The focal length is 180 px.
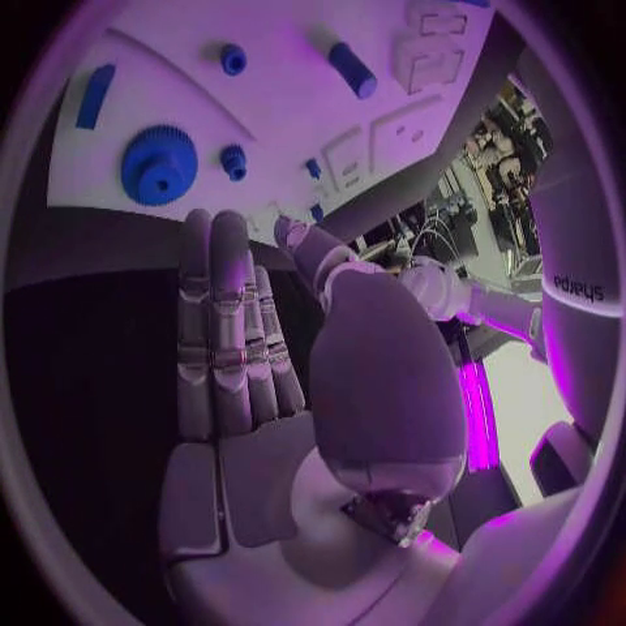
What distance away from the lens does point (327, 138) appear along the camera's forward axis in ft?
0.530

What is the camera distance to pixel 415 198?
499 millimetres

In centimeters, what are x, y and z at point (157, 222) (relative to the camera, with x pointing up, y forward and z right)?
(8.3, 14.7, -17.3)

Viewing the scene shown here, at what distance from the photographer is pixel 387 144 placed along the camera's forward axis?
18.9cm

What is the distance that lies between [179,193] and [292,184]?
0.150 meters

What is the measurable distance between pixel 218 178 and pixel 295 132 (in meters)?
0.084

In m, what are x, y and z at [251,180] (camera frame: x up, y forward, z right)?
(0.119, 0.171, -0.064)

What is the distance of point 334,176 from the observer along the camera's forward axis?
8.93 inches

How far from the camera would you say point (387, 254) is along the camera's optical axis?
64.18 inches

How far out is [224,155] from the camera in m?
0.122

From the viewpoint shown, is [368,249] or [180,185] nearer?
[180,185]

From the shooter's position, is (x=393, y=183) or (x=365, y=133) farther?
(x=393, y=183)

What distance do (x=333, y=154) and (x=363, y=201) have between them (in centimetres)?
21.3

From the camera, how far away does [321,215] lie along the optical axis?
29.7 centimetres

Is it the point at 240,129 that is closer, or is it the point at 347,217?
the point at 240,129

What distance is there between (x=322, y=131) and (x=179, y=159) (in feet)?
0.460

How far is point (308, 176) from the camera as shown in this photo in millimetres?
212
